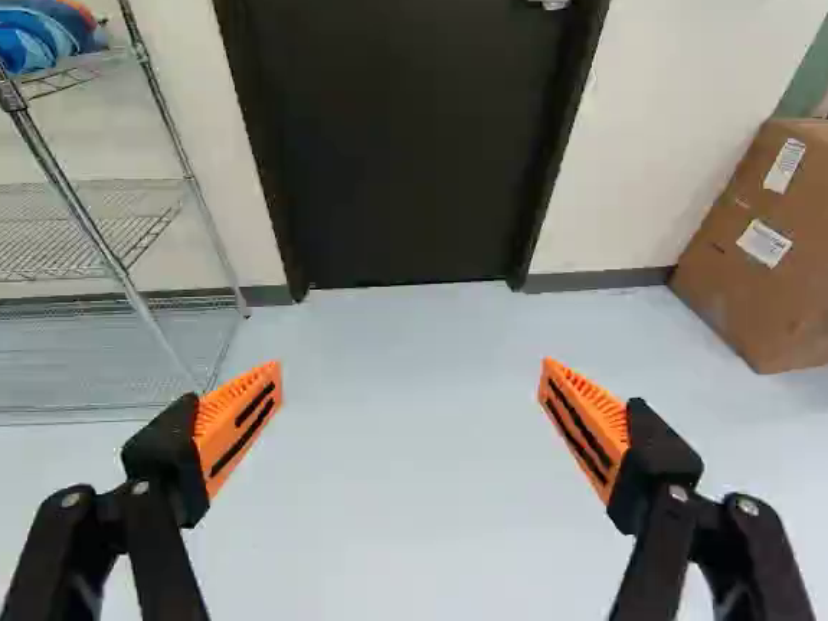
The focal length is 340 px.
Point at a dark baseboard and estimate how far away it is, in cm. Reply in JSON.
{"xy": [539, 283], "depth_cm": 144.7}
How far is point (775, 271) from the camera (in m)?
1.06
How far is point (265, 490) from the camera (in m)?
0.85
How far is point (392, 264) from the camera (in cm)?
142.4
